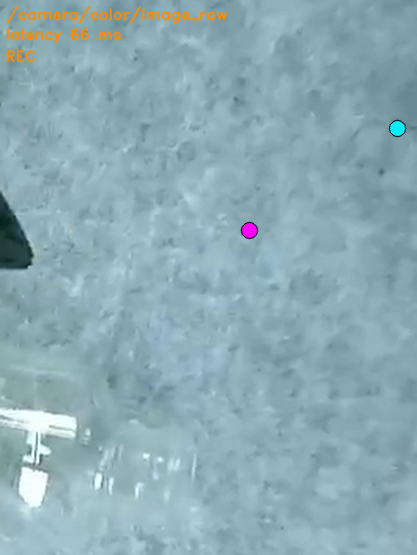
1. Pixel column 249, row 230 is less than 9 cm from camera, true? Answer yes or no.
no
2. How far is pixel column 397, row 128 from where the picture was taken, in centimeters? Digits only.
14.9
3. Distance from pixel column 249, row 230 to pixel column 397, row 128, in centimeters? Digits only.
3.5
